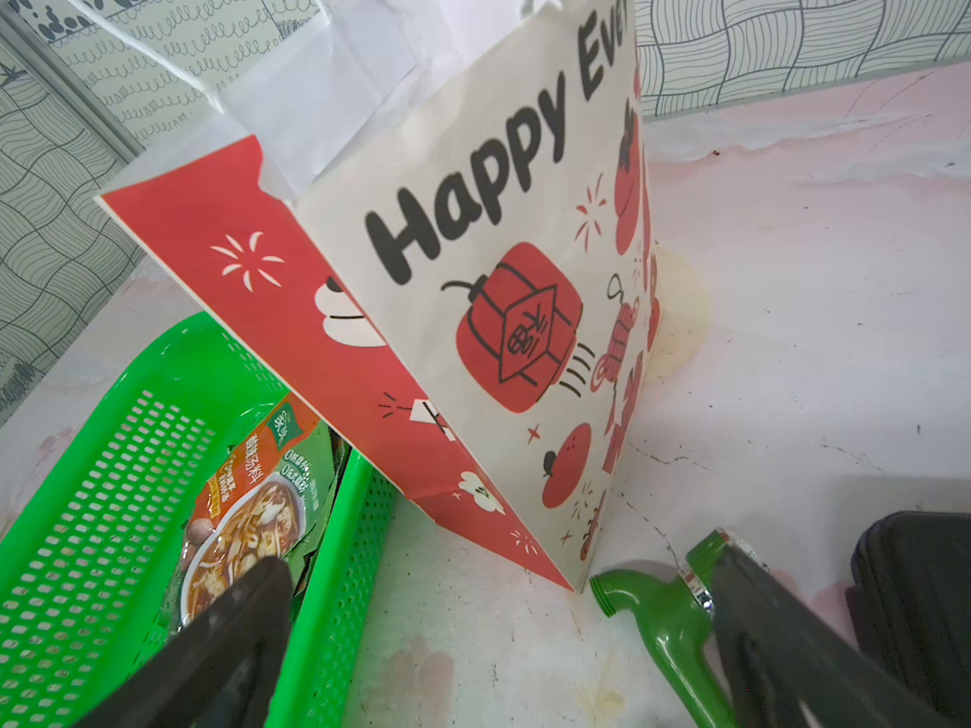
Seen from the camera, does the bag at (396, 209) appear closer or farther than the green basket at (58, 623)?
Closer
So in this frame, is the green basket at (58, 623) off to the left or the right of the gripper?
Left
In the photo, do the fingertips sit to the right or to the left of the bag at (396, 209)?
Right
For moving the green basket at (58, 623) to the bag at (396, 209), state the direction in the image: up or down.
Up
